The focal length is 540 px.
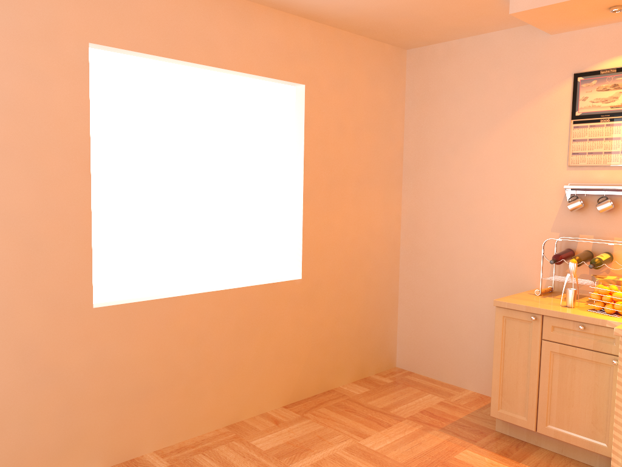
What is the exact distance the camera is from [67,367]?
2.76 meters

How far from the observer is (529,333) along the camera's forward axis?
3.22m

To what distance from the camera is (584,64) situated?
3478 millimetres

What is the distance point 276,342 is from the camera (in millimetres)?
3734

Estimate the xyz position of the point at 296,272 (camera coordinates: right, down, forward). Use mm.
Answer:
(-103, 278, 3885)

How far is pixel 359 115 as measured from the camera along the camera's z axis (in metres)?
4.14

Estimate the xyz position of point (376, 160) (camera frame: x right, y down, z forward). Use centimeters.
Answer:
(53, -59, 432)

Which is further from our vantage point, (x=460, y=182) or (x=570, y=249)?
(x=460, y=182)

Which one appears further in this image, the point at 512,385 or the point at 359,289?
the point at 359,289

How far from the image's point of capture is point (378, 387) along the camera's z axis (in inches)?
166

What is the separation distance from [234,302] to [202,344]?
0.33m

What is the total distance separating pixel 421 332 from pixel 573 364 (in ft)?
5.13

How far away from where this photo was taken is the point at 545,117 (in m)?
3.68

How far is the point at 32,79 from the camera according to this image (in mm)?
2551

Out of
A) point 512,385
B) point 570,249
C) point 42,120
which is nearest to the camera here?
point 42,120

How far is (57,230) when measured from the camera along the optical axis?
8.80ft

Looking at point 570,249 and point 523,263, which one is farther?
point 523,263

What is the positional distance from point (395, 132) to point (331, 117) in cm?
77

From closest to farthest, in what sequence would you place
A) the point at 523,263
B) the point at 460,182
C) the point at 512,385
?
the point at 512,385, the point at 523,263, the point at 460,182

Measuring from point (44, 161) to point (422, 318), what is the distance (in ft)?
10.2

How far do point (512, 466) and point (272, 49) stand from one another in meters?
2.92

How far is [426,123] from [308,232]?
139cm

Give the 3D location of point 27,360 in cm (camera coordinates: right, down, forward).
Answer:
(-138, 62, 263)
